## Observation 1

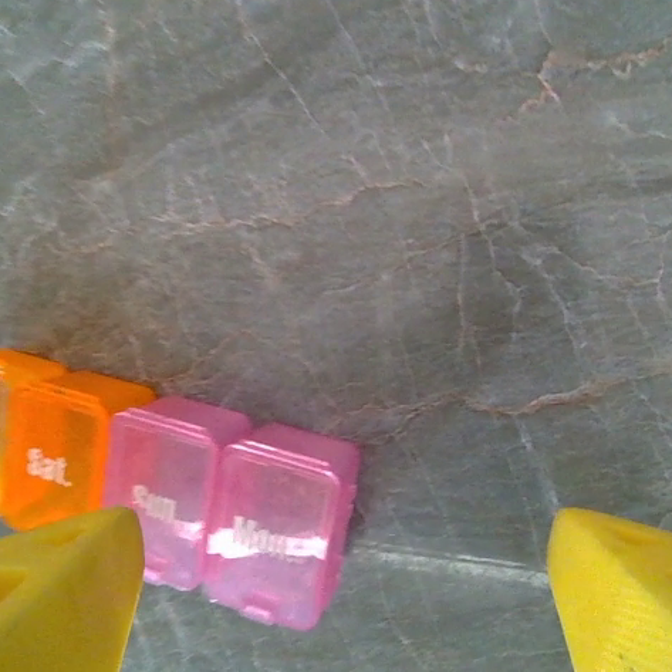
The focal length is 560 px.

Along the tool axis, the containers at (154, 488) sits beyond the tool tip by 3.0 centimeters.
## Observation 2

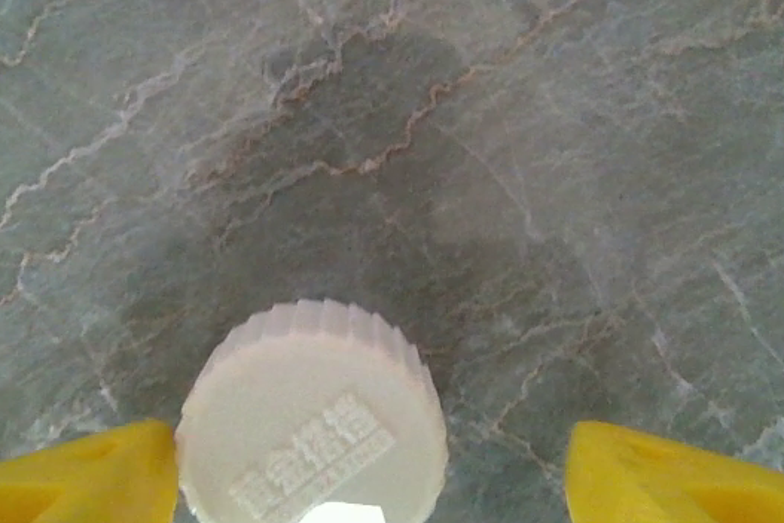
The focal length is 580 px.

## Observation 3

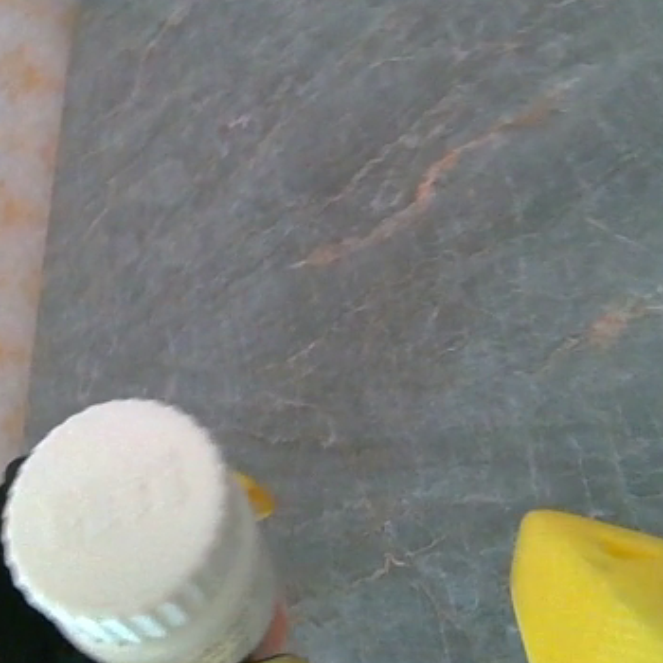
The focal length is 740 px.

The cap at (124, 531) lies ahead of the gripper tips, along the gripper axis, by 2.6 centimeters.
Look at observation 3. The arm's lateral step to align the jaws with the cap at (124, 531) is 2.0 centimeters to the left.
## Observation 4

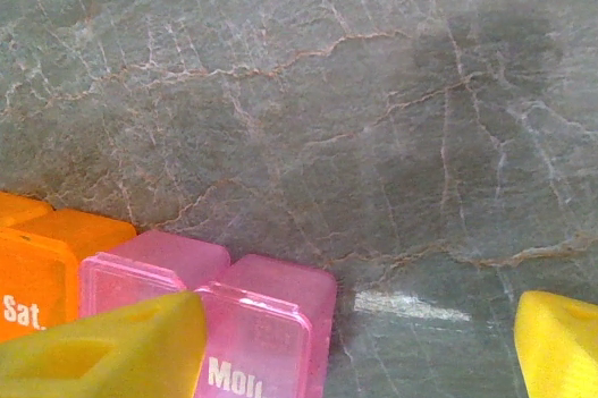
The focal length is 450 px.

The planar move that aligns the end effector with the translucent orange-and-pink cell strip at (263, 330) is 2.0 centimeters to the left and 0.3 centimeters down.
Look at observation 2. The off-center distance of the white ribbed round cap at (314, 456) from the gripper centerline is 0.9 centimeters to the left.
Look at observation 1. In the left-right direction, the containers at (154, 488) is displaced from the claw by 4.4 centimeters to the left.
